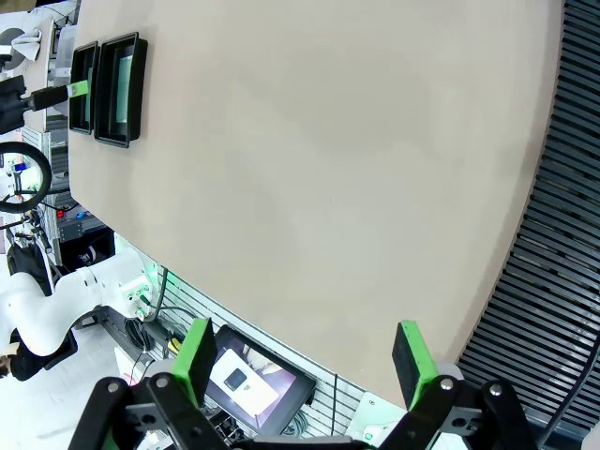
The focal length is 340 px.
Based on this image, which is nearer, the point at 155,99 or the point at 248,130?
the point at 248,130

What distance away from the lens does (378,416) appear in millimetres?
523

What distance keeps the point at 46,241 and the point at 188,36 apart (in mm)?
1776

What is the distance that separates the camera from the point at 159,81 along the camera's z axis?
437 millimetres

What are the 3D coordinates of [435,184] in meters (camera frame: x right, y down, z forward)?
(0.117, -0.043, 0.270)

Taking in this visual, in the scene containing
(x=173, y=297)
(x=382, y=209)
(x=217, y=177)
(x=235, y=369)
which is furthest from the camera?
(x=173, y=297)

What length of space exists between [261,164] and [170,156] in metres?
0.17

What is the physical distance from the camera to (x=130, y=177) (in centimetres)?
54.1

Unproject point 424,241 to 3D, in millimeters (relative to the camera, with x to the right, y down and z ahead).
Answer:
(113, 6, 289)

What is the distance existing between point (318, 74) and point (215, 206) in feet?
0.71

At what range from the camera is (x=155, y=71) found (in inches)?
17.22

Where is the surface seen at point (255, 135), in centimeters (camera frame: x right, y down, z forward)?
(-4.9, -11.1, 36.4)

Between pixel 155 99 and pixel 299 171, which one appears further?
pixel 155 99

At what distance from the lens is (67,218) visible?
5.458ft

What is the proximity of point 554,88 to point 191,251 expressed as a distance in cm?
48.2

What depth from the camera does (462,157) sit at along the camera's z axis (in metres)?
0.25

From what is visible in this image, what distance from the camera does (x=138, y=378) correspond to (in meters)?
1.02

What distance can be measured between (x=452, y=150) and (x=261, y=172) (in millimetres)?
208

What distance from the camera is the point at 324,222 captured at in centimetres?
34.2

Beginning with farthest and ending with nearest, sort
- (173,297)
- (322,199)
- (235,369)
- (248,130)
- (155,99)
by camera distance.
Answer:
(173,297) > (235,369) > (155,99) > (248,130) > (322,199)

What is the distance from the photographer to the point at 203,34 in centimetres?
36.8

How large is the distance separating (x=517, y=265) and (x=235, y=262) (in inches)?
12.99

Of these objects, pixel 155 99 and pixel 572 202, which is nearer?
pixel 572 202
